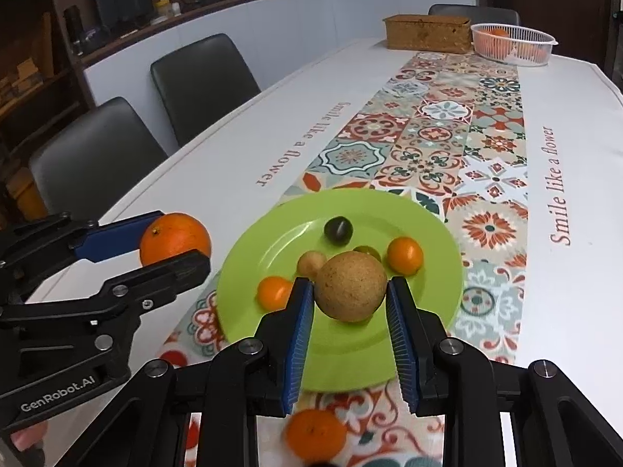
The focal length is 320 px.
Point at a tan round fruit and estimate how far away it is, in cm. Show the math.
Position in the image: (349, 290)
Endpoints: (316, 277), (384, 294)
Apparent size = sqrt((384 - 316)^2 + (294 - 277)^2) = 70 px
Physical size ≈ 2.5 cm
Distance = focal length * physical size / apparent size = 320 * 2.5 / 70 = 11.4 cm
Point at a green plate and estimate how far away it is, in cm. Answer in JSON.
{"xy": [346, 356], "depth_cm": 21.5}
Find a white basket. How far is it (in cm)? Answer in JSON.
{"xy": [522, 46], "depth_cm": 69.7}
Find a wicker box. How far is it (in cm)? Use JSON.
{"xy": [407, 32], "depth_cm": 85.5}
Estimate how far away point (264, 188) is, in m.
0.415
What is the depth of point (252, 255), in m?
0.300
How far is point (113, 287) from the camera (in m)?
0.099
